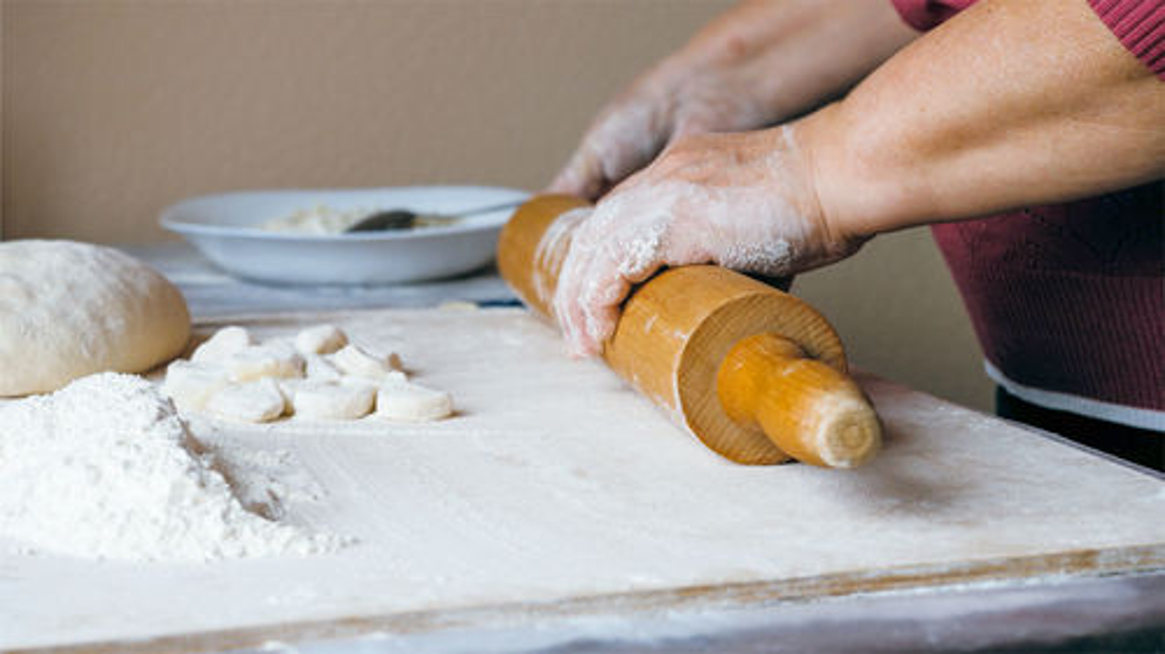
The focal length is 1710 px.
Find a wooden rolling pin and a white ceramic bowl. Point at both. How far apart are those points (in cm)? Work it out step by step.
Wooden rolling pin: pixel (714, 350), depth ≈ 77.1 cm
White ceramic bowl: pixel (343, 252), depth ≈ 121.6 cm
Offset in the image plane ≈ 23.8 cm
Depth offset = 121.6 - 77.1 = 44.5 cm
Distance = √(offset in the image plane² + depth offset²) = √(23.8² + 44.5²) = 50.5 cm
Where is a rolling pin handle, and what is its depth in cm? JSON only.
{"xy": [798, 403], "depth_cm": 69.5}
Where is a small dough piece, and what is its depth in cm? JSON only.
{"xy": [332, 401], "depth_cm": 84.3}
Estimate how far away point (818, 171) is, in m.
0.810
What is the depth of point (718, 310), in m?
0.761
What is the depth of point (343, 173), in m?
1.706
